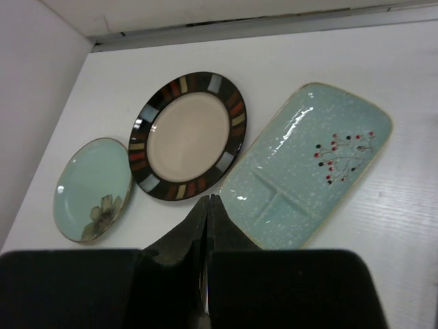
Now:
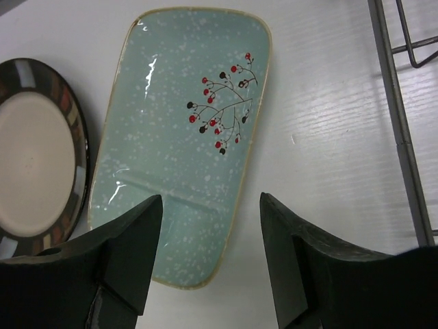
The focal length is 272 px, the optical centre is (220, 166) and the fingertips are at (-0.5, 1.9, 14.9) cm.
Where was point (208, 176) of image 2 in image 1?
[313, 193]
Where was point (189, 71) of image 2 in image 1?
[326, 126]
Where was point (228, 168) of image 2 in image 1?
[329, 193]
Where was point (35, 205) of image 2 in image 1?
[180, 163]
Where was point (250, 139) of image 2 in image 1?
[354, 182]
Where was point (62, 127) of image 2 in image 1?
[223, 124]
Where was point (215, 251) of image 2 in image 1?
[301, 239]
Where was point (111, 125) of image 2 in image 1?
[262, 137]
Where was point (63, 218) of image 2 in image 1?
[200, 180]
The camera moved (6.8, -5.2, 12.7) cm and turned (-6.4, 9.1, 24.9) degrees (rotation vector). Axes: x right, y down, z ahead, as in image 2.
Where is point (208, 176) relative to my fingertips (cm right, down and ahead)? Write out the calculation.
In image 1: (313, 193)
Lens distortion: small
Without the rotation = (313, 193) rotated by (6.4, -9.1, -24.9) degrees = (264, 132)
Shift in x = 264 - 208 = 56 px
Pixels from centre = 264 - 220 = 44 px
Depth = (focal length × move right - pixels from centre × move ahead) / shift = (272 × 6.8 - 44 × 12.7) / 56 = (1849.6 - 558.8) / 56 = 1290.8 / 56 = 23.1 cm
Right of the camera = (x - centre x) × depth / focal length = (208 - 220) × 23.1 / 272 = -1.0 cm
Down from the camera = (y - centre y) × depth / focal length = (176 - 166) × 23.1 / 272 = 0.8 cm
Offset = (right, down, depth) - fingertips = (-1.0, 0.8, 23.1) - (-0.5, 1.9, 14.9) = (-0.5, -1.1, 8.2) cm
If I closed now, would that point be between the fingertips? no
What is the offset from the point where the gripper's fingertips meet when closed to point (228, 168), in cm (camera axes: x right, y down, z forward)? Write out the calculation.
In image 1: (329, 193)
Lens distortion: small
Without the rotation = (329, 193) rotated by (6.4, -9.1, -24.9) degrees = (278, 126)
Shift in x = 278 - 228 = 50 px
Pixels from centre = 278 - 220 = 58 px
Depth = (focal length × move right - pixels from centre × move ahead) / shift = (272 × 6.8 - 58 × 12.7) / 50 = (1849.6 - 736.6) / 50 = 1113 / 50 = 22.3 cm
Right of the camera = (x - centre x) × depth / focal length = (228 - 220) × 22.3 / 272 = 0.7 cm
Down from the camera = (y - centre y) × depth / focal length = (168 - 166) × 22.3 / 272 = 0.2 cm
Offset = (right, down, depth) - fingertips = (0.7, 0.2, 22.3) - (-0.5, 1.9, 14.9) = (1.2, -1.7, 7.4) cm
If I closed now, would that point be between the fingertips? no
